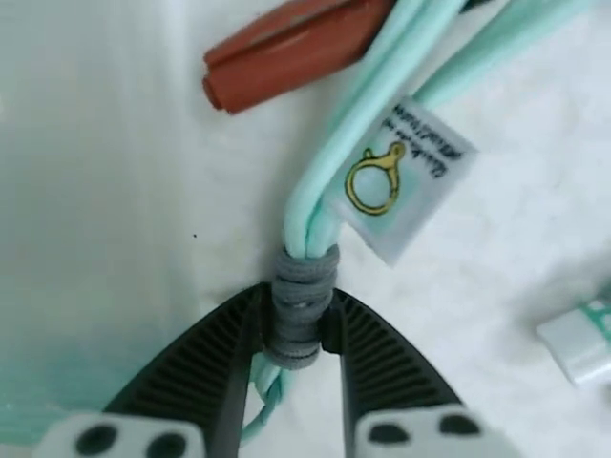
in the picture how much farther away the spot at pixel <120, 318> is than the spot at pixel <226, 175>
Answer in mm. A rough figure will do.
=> 22 mm
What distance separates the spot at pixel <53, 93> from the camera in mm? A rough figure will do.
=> 99 mm
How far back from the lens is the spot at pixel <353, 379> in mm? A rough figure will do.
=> 93 mm
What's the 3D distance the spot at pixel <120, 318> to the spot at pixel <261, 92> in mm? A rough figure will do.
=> 82 mm
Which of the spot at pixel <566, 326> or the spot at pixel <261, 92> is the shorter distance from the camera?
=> the spot at pixel <261, 92>
